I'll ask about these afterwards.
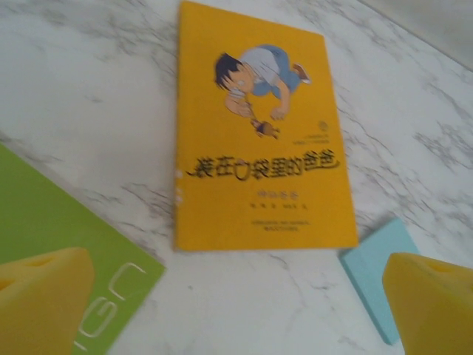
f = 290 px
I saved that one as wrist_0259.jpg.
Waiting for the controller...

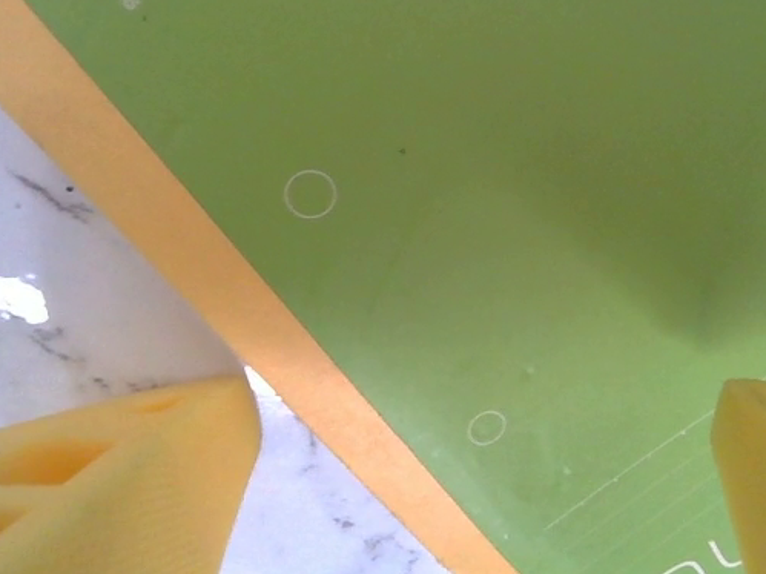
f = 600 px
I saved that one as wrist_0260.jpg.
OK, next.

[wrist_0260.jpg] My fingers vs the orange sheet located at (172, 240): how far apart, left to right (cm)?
4cm left

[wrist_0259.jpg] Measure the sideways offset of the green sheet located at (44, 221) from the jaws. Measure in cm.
11cm left

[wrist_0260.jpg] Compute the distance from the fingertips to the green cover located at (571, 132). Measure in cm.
roughly 5cm

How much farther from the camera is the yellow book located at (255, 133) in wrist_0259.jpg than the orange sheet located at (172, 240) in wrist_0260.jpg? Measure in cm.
15cm

